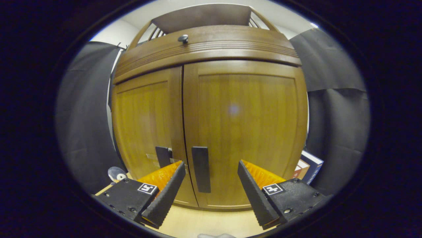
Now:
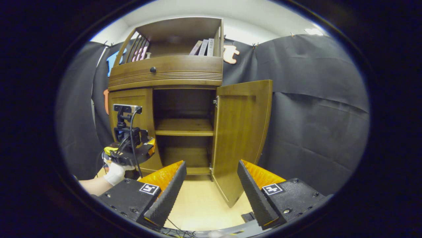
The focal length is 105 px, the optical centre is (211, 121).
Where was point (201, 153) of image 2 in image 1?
hidden
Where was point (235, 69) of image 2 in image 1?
hidden
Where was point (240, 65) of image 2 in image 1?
hidden
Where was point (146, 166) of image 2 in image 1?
hidden
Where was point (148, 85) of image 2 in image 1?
[176, 61]
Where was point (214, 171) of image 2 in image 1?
hidden
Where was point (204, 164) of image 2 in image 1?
hidden
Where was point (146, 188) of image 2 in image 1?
on the gripper
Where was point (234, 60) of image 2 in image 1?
hidden
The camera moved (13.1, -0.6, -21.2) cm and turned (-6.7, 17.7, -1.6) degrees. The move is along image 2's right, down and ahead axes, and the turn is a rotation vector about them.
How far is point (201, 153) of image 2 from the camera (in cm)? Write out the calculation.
In image 1: hidden, so can't triangulate
Depth ≈ 77.0 cm
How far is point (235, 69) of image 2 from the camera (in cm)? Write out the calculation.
In image 1: hidden, so can't triangulate
Depth ≈ 96.5 cm
